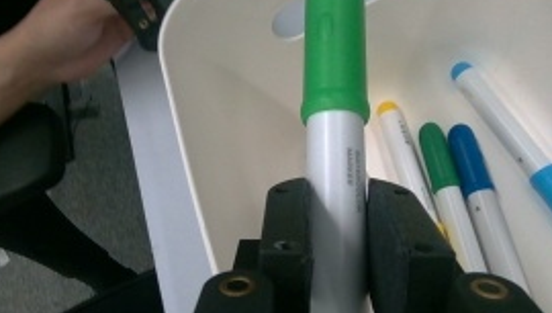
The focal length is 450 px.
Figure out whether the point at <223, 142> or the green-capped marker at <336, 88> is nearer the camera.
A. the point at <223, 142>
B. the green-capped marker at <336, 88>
B
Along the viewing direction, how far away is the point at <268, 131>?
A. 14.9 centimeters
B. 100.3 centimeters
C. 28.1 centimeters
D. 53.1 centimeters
C
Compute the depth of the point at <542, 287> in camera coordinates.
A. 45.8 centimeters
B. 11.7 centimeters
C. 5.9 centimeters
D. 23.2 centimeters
D
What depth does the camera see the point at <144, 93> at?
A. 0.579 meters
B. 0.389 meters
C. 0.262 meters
B
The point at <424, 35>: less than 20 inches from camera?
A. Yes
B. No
A
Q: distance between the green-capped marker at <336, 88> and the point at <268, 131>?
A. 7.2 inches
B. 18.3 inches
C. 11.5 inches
A
